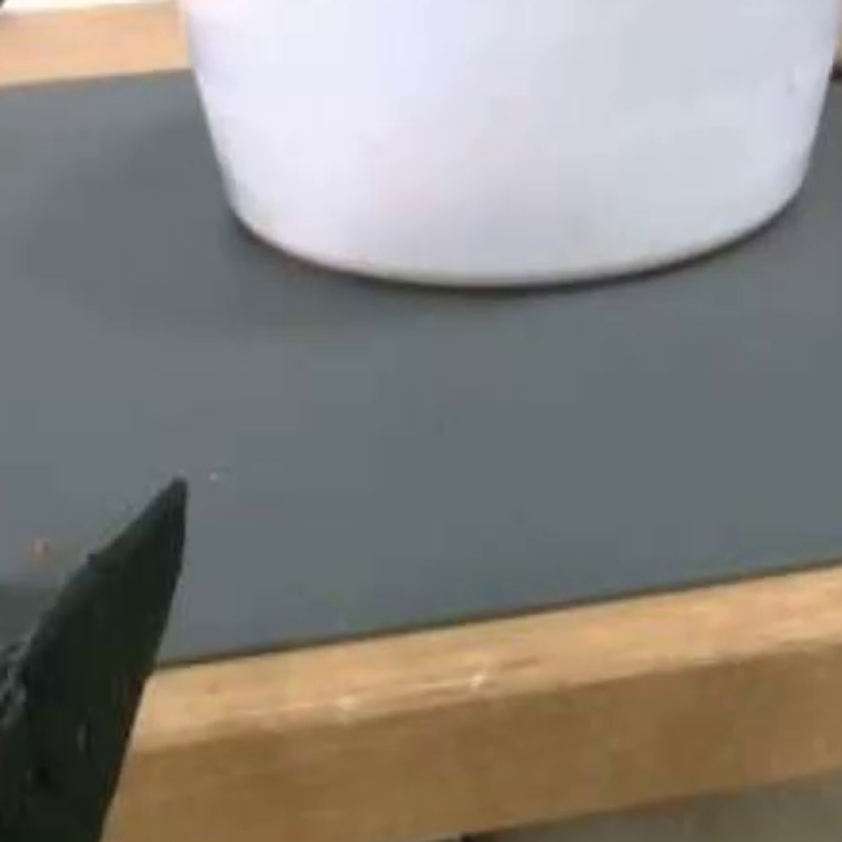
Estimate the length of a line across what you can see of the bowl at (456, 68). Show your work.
Actual size ≈ 17.5 cm
Edges: (193, 68), (831, 68)
Apparent size = 831 - 193 = 638 px
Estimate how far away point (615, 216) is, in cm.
23.4
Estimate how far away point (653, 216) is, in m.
0.24
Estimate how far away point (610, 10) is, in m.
0.21
